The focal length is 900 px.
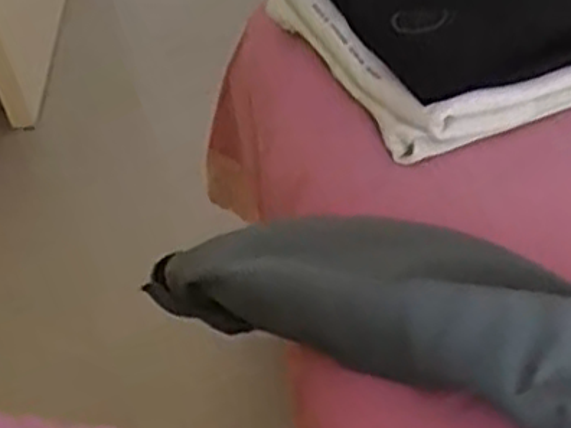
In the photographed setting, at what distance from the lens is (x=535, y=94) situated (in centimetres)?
75.0

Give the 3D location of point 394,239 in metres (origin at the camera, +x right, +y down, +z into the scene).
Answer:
(0.078, 0.019, 0.637)

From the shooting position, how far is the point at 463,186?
29.16 inches

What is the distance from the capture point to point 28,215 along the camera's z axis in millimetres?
1661

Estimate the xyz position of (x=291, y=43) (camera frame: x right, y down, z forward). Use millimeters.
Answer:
(7, -173, 926)

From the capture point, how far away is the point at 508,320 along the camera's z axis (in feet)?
1.768

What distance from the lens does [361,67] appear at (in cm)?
80.5

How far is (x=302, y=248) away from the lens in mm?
656

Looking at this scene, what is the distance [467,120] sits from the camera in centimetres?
73.0

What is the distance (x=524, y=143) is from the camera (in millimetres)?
740

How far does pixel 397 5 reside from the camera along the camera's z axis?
73.8 cm

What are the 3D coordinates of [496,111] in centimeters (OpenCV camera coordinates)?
(17.4, -8.4, 73.9)
